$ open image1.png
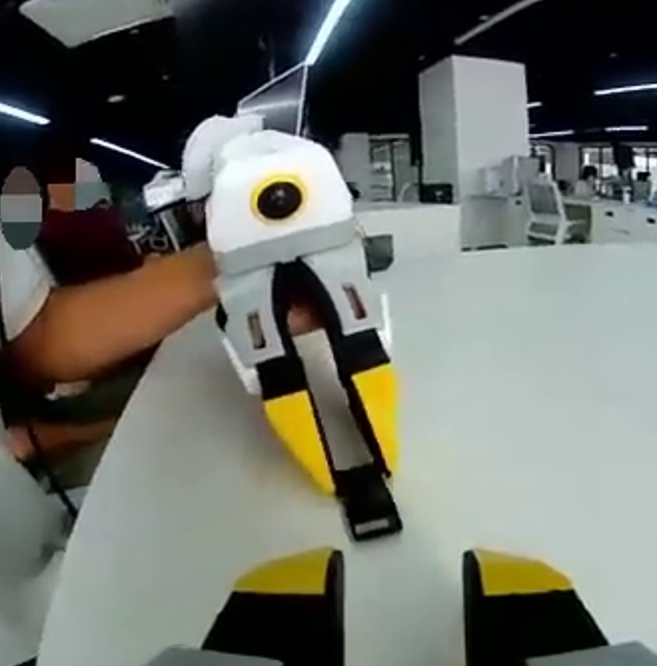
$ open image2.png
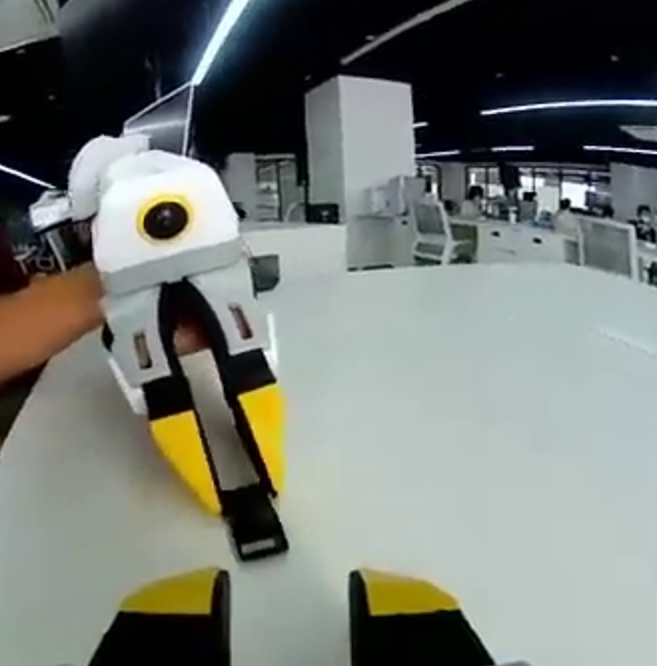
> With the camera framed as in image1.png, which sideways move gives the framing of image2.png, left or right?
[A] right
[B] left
[A] right
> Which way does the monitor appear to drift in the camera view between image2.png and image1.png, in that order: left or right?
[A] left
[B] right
[B] right
